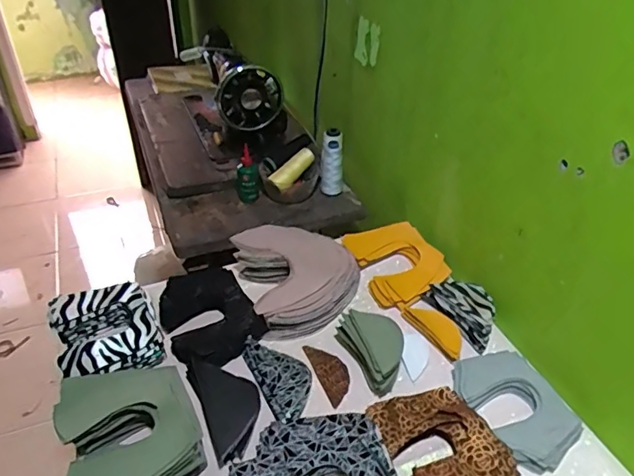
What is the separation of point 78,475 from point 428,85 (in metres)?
0.713

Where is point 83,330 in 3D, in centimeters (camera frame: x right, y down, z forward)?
(-33.9, 13.4, 74.3)

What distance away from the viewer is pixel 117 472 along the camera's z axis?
1.770 feet

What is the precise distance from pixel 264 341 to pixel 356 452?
0.230 metres

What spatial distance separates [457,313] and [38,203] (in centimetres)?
212.8

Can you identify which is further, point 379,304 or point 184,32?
point 184,32

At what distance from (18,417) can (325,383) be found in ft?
3.861

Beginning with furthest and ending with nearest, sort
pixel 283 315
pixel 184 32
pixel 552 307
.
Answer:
pixel 184 32
pixel 283 315
pixel 552 307

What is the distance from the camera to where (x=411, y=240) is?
0.896 meters

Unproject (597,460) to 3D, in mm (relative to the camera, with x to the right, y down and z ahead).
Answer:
(337, 267, 616)

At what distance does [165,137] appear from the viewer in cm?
122.5

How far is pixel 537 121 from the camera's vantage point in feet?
2.060

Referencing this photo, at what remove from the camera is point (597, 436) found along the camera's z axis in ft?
2.092

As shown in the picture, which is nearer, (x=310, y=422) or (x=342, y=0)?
(x=310, y=422)

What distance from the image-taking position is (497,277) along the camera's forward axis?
0.761 meters

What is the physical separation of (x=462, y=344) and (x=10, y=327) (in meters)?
1.554

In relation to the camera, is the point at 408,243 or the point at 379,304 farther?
the point at 408,243

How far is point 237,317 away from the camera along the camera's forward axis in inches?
29.66

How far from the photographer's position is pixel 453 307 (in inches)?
30.40

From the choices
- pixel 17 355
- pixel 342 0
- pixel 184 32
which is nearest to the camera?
pixel 342 0

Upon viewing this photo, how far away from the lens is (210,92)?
138.3cm

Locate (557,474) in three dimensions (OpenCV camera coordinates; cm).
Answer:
(28.4, 27.9, 60.5)

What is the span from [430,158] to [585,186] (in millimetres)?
315
